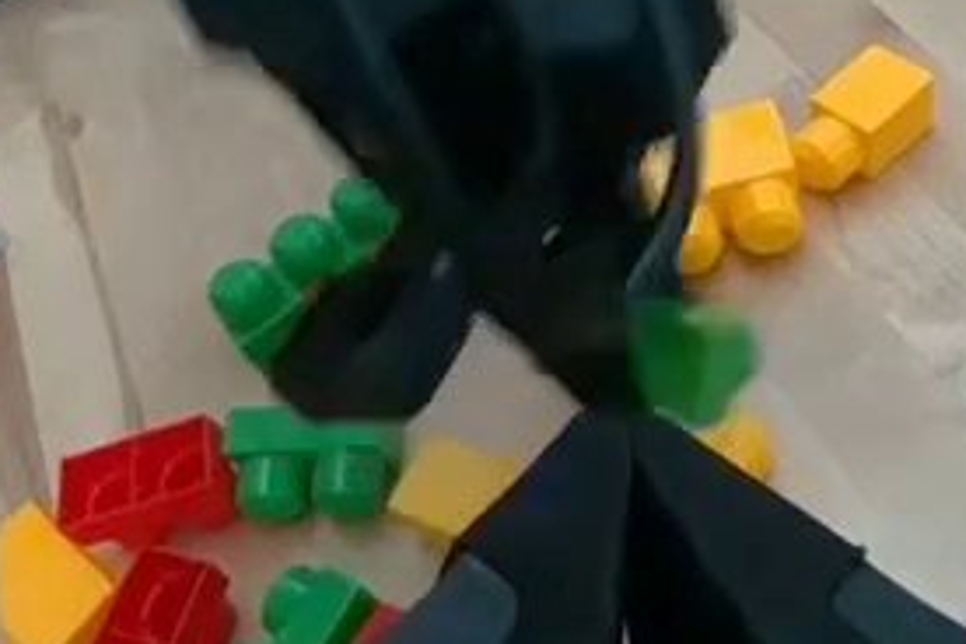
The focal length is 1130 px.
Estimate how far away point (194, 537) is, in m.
0.447
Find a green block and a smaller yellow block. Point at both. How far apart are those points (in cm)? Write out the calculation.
Green block: at (316, 600), depth ≈ 38.5 cm
Smaller yellow block: at (456, 477), depth ≈ 39.9 cm
Offset in the image plane ≈ 6.1 cm
Depth offset = 39.9 - 38.5 = 1.4 cm
Straight-line distance = √(offset in the image plane² + depth offset²) = √(6.1² + 1.4²) = 6.3 cm
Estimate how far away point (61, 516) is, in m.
0.429
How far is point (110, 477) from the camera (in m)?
0.431
